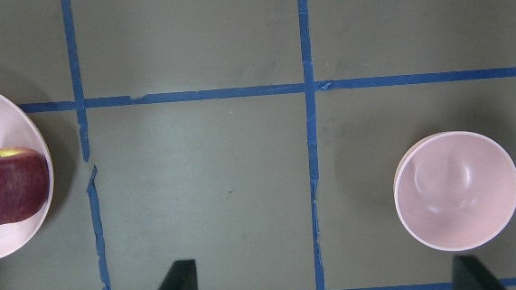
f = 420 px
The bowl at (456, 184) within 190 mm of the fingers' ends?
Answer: no
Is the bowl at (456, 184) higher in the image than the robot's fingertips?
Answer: yes
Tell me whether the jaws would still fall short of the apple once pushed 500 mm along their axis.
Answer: no
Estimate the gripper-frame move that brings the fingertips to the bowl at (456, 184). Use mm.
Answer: 162 right; 45 down; 285 forward
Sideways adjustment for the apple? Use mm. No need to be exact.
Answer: 263 left
